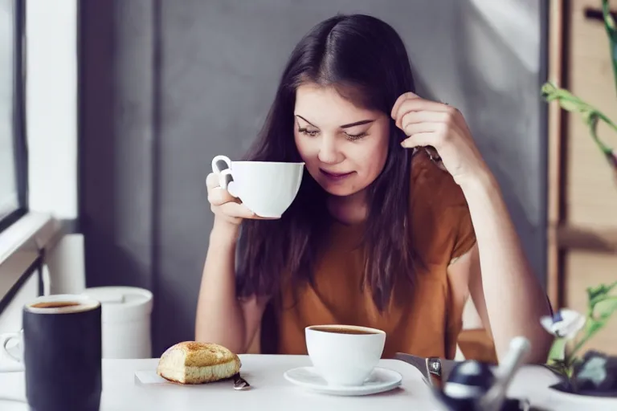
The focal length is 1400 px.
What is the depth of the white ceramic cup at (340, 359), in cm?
158.7
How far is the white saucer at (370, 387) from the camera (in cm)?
160.4
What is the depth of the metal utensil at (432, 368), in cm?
165.4
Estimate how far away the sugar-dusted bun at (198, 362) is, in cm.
161.5
